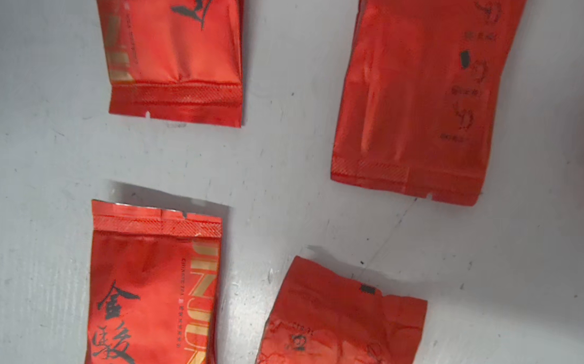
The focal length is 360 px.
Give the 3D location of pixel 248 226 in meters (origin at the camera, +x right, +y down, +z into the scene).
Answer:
(-0.018, 0.018, 0.147)

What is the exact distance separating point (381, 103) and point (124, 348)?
0.135 m

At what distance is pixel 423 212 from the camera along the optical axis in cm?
13.7

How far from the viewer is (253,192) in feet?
0.478

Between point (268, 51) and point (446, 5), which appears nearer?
point (446, 5)

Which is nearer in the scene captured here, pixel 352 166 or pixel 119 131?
pixel 352 166

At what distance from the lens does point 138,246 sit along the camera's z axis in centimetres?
14.4

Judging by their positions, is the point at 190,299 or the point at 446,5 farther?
the point at 190,299

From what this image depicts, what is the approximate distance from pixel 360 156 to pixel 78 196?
0.124 metres

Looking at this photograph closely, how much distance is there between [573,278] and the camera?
130 mm

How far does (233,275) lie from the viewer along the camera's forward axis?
150 mm

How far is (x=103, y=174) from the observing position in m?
0.156

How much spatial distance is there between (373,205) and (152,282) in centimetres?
9.3

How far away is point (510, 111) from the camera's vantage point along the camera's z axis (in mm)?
130

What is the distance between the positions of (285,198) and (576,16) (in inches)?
4.33

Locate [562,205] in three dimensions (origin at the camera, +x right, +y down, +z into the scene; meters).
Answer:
(0.096, 0.009, 0.130)

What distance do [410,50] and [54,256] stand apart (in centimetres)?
17.1

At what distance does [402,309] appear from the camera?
0.130 metres

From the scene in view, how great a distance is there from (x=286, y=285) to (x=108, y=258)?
75 mm

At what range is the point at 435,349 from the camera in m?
0.139

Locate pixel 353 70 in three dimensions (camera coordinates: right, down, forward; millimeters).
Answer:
(21, -34, 128)
